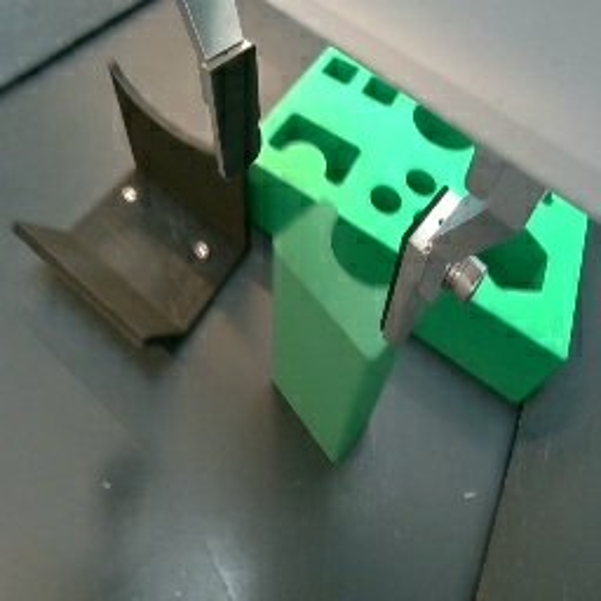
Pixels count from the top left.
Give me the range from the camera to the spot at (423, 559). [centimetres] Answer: About 20.0 centimetres
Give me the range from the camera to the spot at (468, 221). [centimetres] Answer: About 9.0 centimetres
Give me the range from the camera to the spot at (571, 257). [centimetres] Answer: About 23.6 centimetres
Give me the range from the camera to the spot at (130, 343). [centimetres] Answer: About 24.7 centimetres
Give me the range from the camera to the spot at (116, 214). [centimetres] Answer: About 28.7 centimetres
